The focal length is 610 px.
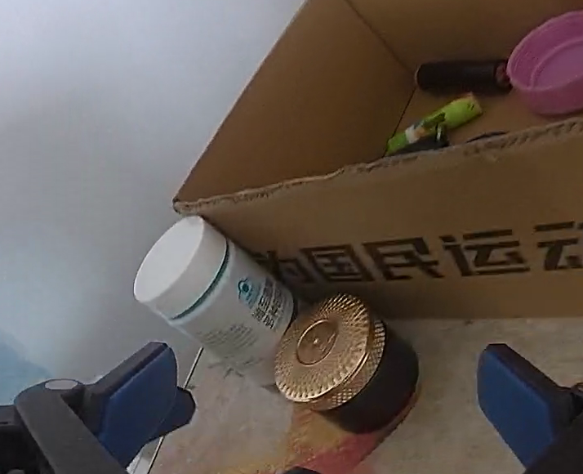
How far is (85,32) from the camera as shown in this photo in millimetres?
969

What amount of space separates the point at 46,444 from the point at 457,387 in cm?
22.4

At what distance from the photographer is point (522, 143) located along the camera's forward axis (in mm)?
169

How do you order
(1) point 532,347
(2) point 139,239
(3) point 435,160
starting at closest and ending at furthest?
(3) point 435,160, (1) point 532,347, (2) point 139,239

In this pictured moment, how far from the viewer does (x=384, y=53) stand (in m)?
0.438

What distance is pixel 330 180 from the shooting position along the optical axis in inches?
9.00

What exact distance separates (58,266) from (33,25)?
1.306ft

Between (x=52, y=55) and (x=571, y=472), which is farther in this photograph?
(x=52, y=55)

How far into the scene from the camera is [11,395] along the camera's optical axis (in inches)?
24.09

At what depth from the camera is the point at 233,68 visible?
1.169m

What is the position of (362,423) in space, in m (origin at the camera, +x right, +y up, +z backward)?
(0.033, -0.088, -0.278)

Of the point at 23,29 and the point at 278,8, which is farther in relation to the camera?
the point at 278,8

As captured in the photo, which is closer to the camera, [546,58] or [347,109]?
[546,58]

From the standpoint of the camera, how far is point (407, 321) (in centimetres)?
31.4

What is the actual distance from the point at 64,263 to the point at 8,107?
26.3 centimetres

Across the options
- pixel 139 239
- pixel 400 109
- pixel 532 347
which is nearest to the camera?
pixel 532 347

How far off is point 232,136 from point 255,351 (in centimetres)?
12.2

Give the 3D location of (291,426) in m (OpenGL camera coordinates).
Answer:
(0.000, -0.104, -0.326)

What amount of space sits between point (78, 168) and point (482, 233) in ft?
2.790

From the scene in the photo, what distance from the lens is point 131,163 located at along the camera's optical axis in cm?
101.3

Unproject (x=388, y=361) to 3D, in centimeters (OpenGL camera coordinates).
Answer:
(4.3, -5.6, -27.0)

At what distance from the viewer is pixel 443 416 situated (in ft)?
0.859
